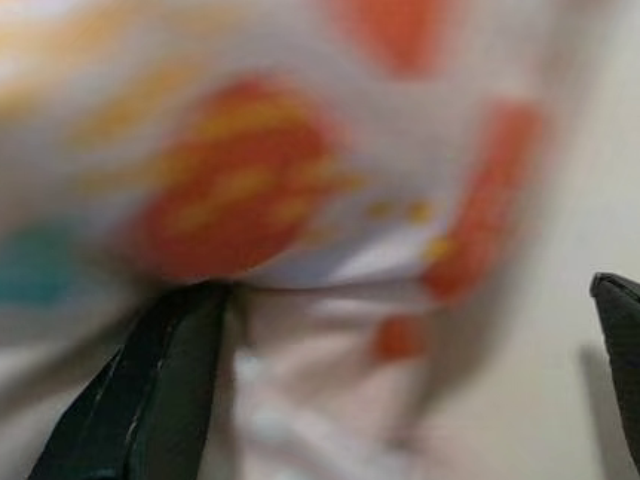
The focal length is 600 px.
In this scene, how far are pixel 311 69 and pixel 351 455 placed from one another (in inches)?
2.55

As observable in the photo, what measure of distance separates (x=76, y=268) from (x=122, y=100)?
0.088ft

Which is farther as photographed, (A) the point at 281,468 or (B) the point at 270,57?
(A) the point at 281,468

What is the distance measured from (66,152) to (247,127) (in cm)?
2.0

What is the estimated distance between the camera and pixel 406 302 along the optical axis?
0.109m

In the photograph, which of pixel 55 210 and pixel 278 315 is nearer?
pixel 55 210

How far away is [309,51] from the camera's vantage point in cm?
7.4

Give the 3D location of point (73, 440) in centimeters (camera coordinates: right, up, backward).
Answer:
(-2.7, -2.2, -6.9)

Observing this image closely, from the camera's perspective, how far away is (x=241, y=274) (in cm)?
8.7

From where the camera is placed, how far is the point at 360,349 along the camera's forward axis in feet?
0.358

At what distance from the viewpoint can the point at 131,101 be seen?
0.220 ft

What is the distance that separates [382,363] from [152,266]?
49 millimetres

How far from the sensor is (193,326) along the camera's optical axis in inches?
3.28

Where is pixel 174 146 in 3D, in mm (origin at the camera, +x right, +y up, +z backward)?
(-17, 11, -70)

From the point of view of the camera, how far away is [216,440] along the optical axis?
10.1 cm

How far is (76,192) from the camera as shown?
0.068 m

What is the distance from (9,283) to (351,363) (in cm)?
5.6

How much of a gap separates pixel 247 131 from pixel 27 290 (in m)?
0.038

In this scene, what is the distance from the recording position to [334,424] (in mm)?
104

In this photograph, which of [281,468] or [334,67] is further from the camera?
[281,468]

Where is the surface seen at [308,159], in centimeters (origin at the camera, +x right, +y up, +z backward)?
(-0.2, 1.1, -8.3)
